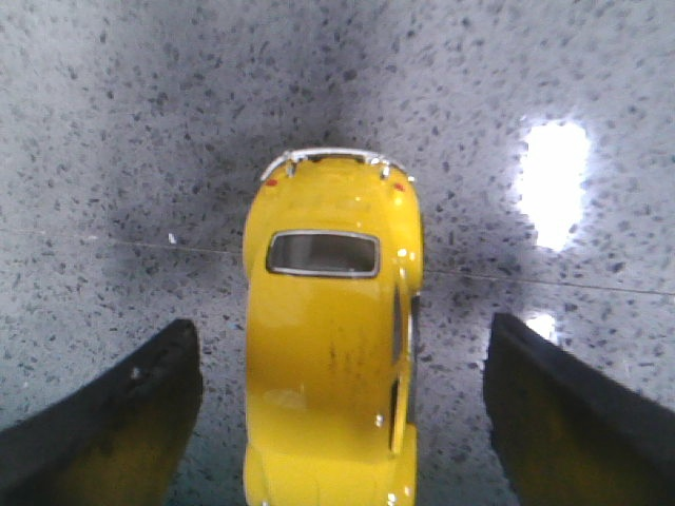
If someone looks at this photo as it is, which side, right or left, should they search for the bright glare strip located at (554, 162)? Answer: right
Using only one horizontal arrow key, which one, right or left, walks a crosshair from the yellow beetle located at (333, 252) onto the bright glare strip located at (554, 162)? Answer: right
